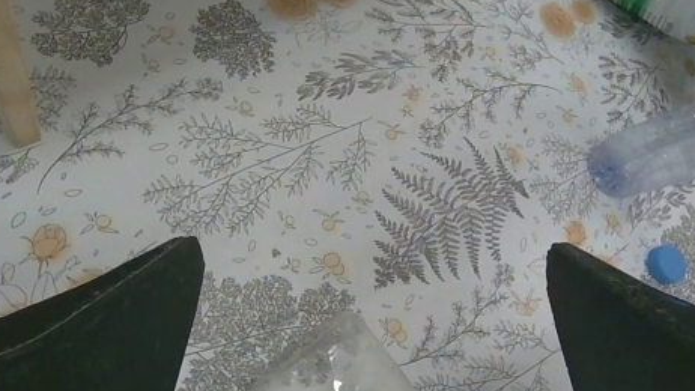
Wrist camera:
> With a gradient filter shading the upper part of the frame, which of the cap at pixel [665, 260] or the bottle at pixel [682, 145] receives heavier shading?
the bottle
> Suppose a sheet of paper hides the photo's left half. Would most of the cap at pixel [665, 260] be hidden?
no
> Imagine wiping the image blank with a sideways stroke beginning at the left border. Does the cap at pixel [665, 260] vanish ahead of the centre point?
no
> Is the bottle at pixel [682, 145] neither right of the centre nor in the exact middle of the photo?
no
